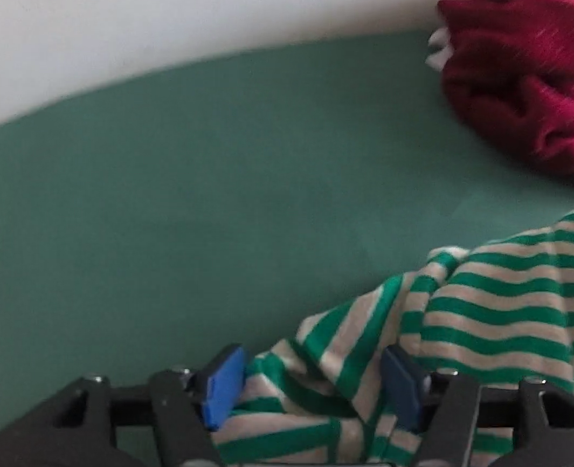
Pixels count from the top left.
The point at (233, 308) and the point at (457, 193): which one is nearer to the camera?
the point at (233, 308)

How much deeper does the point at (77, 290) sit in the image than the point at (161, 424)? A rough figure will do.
roughly 0.13 metres

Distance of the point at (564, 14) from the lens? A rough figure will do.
roughly 0.26 metres

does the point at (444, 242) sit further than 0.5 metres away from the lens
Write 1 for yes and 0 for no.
0

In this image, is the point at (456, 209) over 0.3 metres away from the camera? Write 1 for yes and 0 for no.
0

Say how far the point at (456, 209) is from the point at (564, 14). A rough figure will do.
roughly 0.24 metres

